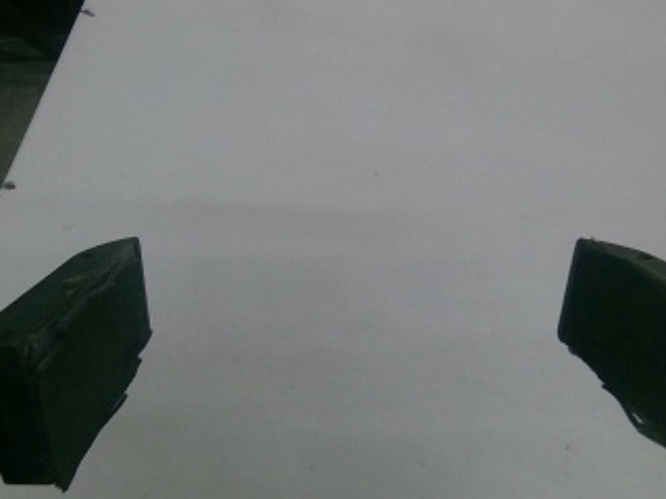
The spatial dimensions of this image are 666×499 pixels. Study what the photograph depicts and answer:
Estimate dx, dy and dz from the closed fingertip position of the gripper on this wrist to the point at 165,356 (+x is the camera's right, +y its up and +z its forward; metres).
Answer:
(-0.055, -0.031, 0.024)

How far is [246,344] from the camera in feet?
0.471

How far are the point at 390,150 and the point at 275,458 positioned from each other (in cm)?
14.3

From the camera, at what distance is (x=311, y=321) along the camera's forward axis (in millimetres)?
153

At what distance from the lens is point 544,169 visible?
0.743 ft

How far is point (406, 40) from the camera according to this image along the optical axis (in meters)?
0.276

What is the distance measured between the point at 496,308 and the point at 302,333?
0.241 ft

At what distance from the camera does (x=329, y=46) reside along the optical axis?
257 millimetres

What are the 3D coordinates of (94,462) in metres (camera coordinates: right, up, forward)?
(-0.063, -0.056, 0.115)

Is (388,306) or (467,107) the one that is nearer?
(388,306)

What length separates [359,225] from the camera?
18.2 cm

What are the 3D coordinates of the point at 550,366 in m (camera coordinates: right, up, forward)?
(0.075, -0.041, 0.160)

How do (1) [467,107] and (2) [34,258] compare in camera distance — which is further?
(1) [467,107]

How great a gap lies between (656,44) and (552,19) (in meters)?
0.075

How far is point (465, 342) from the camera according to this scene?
159 mm

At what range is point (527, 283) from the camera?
0.181 metres

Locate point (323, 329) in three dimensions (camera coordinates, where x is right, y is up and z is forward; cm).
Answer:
(-0.3, -2.7, 15.2)

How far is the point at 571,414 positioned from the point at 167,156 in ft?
0.581

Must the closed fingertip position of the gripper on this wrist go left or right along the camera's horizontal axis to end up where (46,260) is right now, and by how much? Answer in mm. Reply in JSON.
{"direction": "left", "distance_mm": 100}

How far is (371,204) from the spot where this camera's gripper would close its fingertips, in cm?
8.2

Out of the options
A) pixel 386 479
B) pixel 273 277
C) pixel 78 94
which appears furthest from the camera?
pixel 78 94

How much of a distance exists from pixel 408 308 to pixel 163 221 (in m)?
0.096

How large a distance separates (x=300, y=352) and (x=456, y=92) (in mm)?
179

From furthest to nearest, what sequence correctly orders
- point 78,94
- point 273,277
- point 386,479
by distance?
point 78,94 > point 273,277 > point 386,479

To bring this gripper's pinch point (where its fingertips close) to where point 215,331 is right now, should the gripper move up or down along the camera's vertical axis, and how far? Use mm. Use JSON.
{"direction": "down", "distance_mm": 25}

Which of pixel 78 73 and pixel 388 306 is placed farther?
pixel 78 73

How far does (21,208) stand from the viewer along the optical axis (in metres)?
0.158
